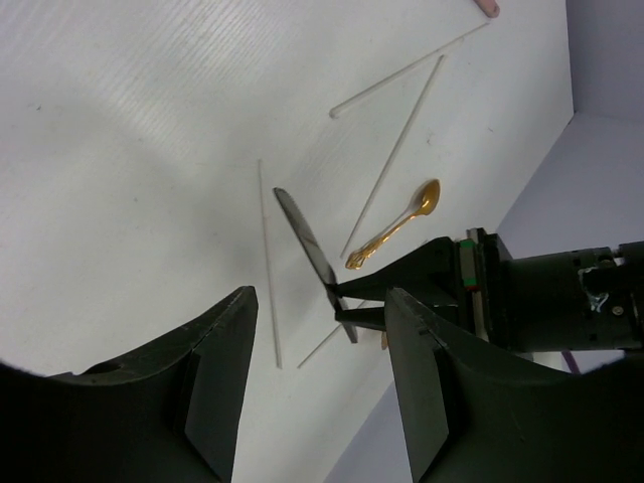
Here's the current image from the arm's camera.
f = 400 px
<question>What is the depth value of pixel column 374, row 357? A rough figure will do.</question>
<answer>56 centimetres</answer>
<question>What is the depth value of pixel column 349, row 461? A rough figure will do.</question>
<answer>64 centimetres</answer>
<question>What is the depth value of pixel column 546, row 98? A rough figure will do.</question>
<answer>59 centimetres</answer>
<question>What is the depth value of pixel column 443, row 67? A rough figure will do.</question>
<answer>41 centimetres</answer>
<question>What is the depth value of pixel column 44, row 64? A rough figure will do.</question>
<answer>20 centimetres</answer>
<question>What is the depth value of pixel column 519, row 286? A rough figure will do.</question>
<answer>22 centimetres</answer>
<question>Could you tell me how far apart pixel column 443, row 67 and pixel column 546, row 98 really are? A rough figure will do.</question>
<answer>28 centimetres</answer>
